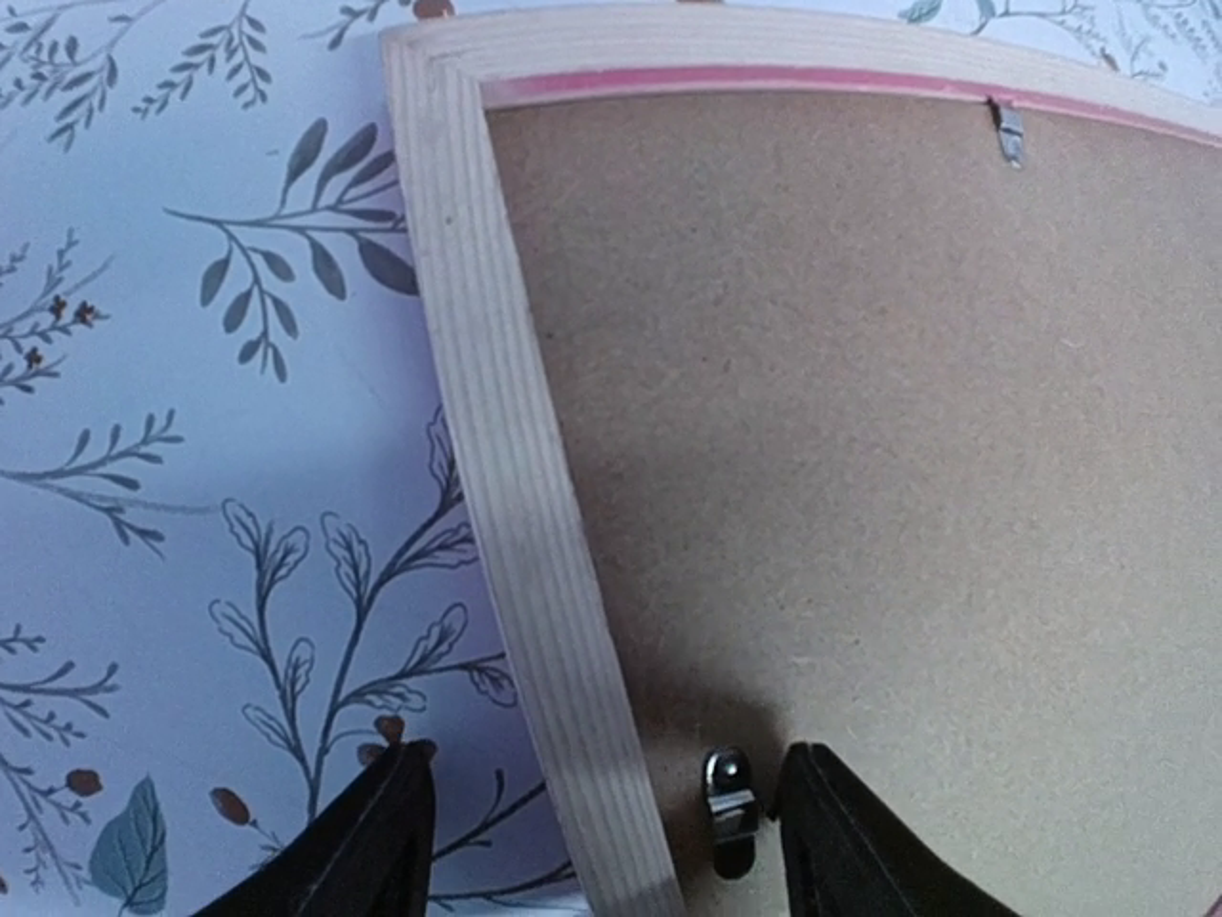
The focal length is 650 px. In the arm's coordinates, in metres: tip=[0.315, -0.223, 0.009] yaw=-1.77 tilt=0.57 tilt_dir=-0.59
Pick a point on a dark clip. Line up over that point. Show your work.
Dark clip: pixel (732, 803)
Spot straight below the gripper: (607, 778)
Gap right in the image ≈ 0.022 m
Gap up in the image ≈ -0.008 m
Image right, in the arm's axes = (cos(yaw), sin(yaw)) = (cos(-1.77), sin(-1.77)) = (-0.198, -0.980)
Image up, in the arm's axes = (-sin(yaw), cos(yaw)) = (0.980, -0.198)
Move = gap right × image right + gap up × image up = 0.022 × (-0.198, -0.980) + (-0.008) × (0.980, -0.198) = (-0.012, -0.020) m
New position = tip + move = (0.315, -0.223) + (-0.012, -0.020) = (0.303, -0.243) m
Length of the move = √((-0.012)² + (-0.020)²) = 0.023 m
Lined up before the move (within 0.02 m)? 0.023 ≥ 0.02, so no
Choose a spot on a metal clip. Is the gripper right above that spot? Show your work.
Metal clip: pixel (1007, 119)
Spot straight below the gripper: (607, 778)
Gap right in the image ≈ 0.102 m
Gap up in the image ≈ 0.135 m
Image right, in the arm's axes = (cos(yaw), sin(yaw)) = (cos(-1.77), sin(-1.77)) = (-0.198, -0.980)
Image up, in the arm's axes = (-sin(yaw), cos(yaw)) = (0.980, -0.198)
Move = gap right × image right + gap up × image up = 0.102 × (-0.198, -0.980) + 0.135 × (0.980, -0.198) = (0.112, -0.127) m
New position = tip + move = (0.315, -0.223) + (0.112, -0.127) = (0.427, -0.350) m
Length of the move = √(0.112² + (-0.127)²) = 0.169 m
Lined up (within 0.02 m)? 0.169 ≥ 0.02, so no
